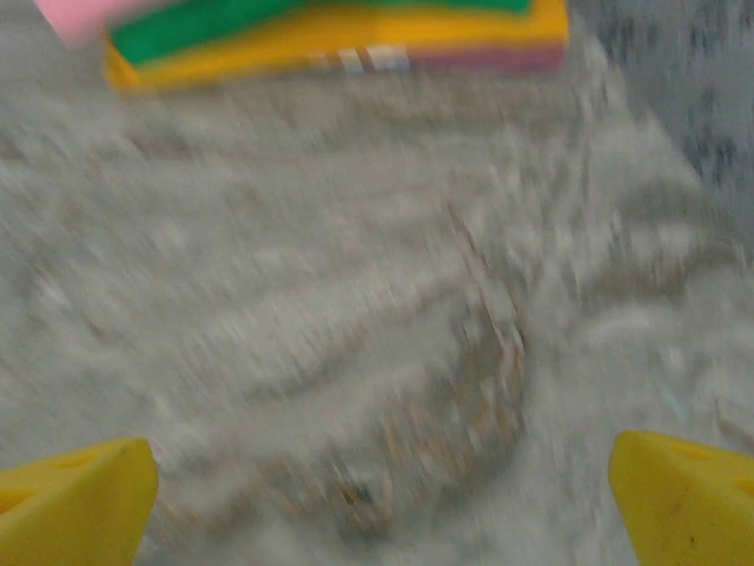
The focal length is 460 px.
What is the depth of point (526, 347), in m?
0.189
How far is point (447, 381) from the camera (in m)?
0.180
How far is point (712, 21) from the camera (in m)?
0.266
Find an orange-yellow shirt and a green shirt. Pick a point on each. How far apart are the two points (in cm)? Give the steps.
Orange-yellow shirt: pixel (448, 30), depth ≈ 23.5 cm
Green shirt: pixel (189, 35), depth ≈ 21.2 cm
Offset across the image ≈ 12.5 cm
Depth offset = 23.5 - 21.2 = 2.3 cm
Distance = sqrt(offset across the image^2 + depth offset^2) = sqrt(12.5^2 + 2.3^2) = 12.7 cm
